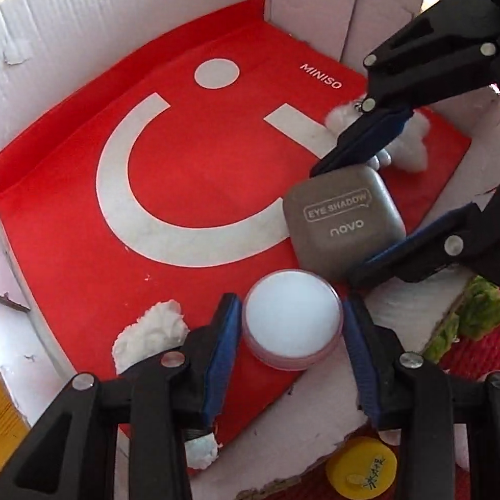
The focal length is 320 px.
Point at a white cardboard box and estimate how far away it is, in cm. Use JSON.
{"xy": [51, 22], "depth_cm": 11.1}
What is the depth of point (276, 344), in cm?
11.4
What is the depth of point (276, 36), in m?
0.215
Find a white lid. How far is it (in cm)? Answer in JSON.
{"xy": [292, 318], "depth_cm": 12.0}
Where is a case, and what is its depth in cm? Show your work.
Pixel: (342, 221)
Opposite edges: (292, 243), (393, 201)
Apparent size = √((393 − 292)² + (243 − 201)²) = 109 px
Physical size ≈ 4.7 cm
Distance from the camera = focal length × physical size / apparent size = 320 × 4.7 / 109 = 13.8 cm
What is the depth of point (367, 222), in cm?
12.9
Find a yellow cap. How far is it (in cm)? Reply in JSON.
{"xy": [360, 468], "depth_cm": 10.0}
